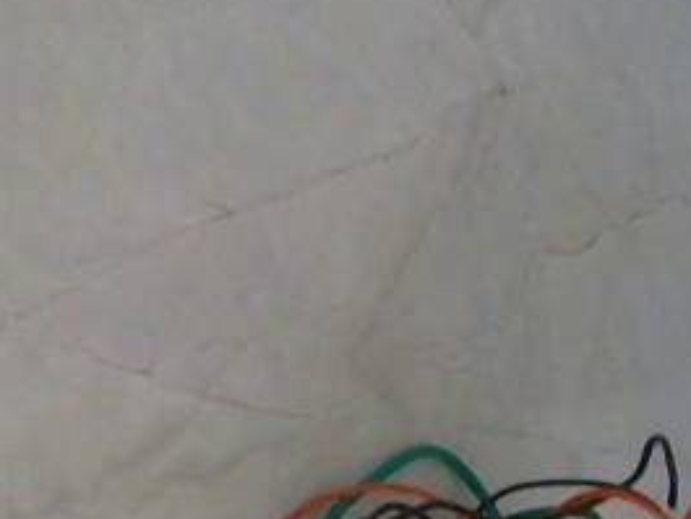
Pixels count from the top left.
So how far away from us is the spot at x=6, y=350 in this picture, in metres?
0.19 metres
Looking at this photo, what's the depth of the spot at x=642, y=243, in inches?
13 inches
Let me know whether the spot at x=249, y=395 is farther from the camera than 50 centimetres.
nope
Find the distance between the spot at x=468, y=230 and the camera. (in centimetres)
27 centimetres
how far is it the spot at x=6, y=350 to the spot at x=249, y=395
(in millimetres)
58 millimetres
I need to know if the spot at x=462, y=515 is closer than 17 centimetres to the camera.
nope
